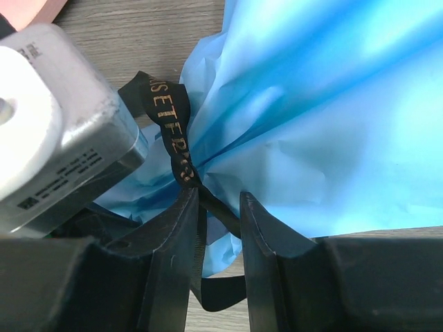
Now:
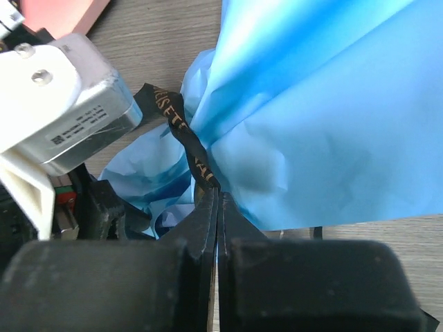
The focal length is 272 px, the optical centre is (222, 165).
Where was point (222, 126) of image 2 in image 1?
[229, 125]
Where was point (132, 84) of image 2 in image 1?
[117, 71]
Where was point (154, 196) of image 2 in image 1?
[147, 199]
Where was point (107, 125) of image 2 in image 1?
moved
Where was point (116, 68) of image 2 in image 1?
[98, 51]
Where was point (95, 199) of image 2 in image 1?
moved
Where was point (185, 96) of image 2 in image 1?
[187, 89]
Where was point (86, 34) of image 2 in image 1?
[61, 10]
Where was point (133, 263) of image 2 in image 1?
on the gripper
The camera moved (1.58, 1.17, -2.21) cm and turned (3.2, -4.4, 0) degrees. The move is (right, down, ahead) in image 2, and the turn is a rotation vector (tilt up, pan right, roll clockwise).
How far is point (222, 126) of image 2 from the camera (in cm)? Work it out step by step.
In image 1: (229, 125)
Lens distortion: small
Without the rotation = (229, 125) rotated by (-3.2, 4.4, 0) degrees = (250, 140)
Parallax in x = 250 - 222 = 28 px
Pixels from centre = 250 - 222 = 28 px
Depth = (focal length * move right - pixels from centre * move ahead) / parallax = (272 * 1.58 - 28 * (-2.21)) / 28 = (429.76 - (-61.88)) / 28 = 491.64 / 28 = 17.6 cm
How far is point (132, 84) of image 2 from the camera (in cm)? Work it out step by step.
In image 1: (117, 71)
Lens distortion: small
Without the rotation = (117, 71) rotated by (-3.2, 4.4, 0) degrees = (142, 90)
Parallax in x = 142 - 132 = 10 px
Pixels from centre = 142 - 222 = -80 px
Depth = (focal length * move right - pixels from centre * move ahead) / parallax = (272 * 1.58 - (-80) * (-2.21)) / 10 = (429.76 - 176.8) / 10 = 252.96 / 10 = 25.3 cm
